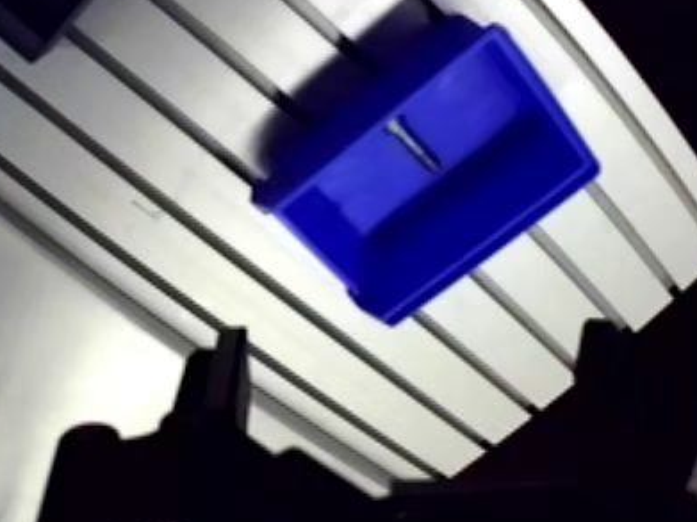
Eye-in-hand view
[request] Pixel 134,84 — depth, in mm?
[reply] 392
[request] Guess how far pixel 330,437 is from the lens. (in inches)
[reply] 21.0
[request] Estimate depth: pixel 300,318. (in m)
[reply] 0.474
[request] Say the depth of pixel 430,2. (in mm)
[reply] 378
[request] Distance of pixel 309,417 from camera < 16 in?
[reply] No
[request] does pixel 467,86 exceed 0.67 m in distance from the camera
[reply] No
